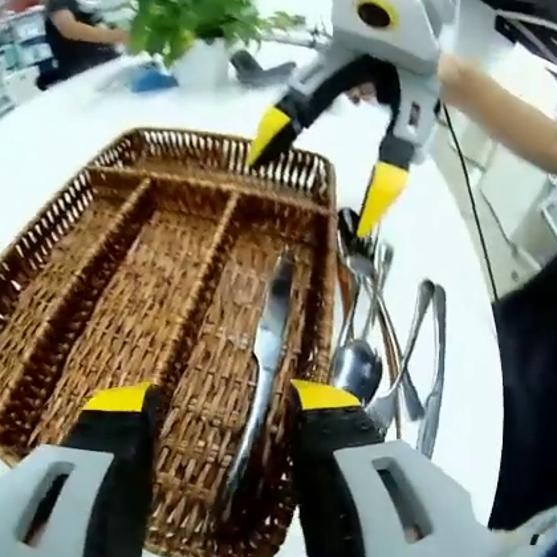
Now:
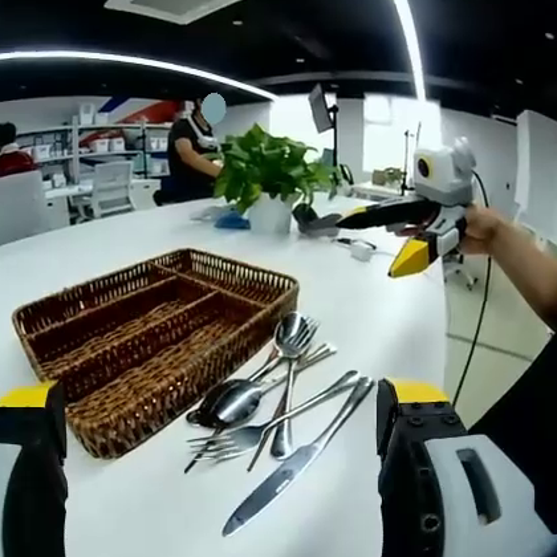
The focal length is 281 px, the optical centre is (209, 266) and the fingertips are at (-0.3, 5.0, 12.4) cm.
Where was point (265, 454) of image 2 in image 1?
[405, 421]
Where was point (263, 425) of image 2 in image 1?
[388, 389]
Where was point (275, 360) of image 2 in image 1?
[353, 286]
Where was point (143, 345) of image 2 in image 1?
[192, 335]
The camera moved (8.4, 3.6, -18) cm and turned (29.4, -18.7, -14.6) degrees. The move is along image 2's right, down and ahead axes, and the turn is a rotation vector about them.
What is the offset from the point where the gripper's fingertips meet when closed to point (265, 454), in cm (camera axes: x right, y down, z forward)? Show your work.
Same point in image 1: (405, 421)
Lens distortion: too large to triangulate
Depth by eye ≈ 20.0 cm
Right of the camera ≈ 4.9 cm
Down from the camera ≈ 16.3 cm
From the fingertips = (right, down, depth) - fingertips = (4.9, 16.3, 20.0) - (-0.3, 5.0, 12.4) = (5.2, 11.3, 7.6) cm
Between the fingers? no
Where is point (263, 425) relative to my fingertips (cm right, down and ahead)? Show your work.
Same point in image 1: (388, 389)
Lens distortion: too large to triangulate
Depth by eye ≈ 22.9 cm
Right of the camera ≈ 5.0 cm
Down from the camera ≈ 14.8 cm
From the fingertips = (right, down, depth) - fingertips = (5.0, 14.8, 22.9) - (-0.3, 5.0, 12.4) = (5.3, 9.8, 10.5) cm
Between the fingers? no
